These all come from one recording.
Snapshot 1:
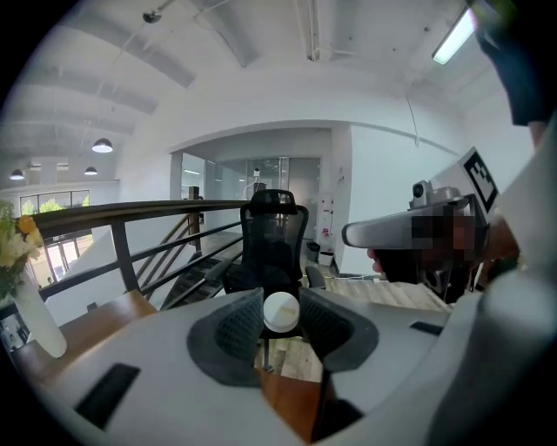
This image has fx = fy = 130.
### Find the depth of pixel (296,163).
11.2 feet.

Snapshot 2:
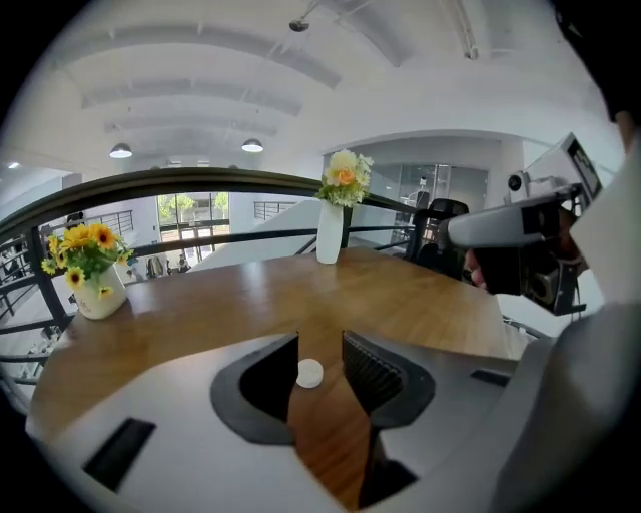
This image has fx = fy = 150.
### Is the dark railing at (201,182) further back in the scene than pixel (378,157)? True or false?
False.

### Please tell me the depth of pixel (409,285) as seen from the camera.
1.2 feet.

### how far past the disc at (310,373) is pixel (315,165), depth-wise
10.6 feet.

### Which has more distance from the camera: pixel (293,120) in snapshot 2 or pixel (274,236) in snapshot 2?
Pixel (293,120) in snapshot 2.

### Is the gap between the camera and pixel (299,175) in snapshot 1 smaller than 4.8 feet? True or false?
False.

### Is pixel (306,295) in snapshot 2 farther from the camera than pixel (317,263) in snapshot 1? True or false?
False.

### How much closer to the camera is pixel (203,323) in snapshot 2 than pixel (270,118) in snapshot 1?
4.4 feet.

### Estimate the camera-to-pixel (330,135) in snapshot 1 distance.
9.6 feet.

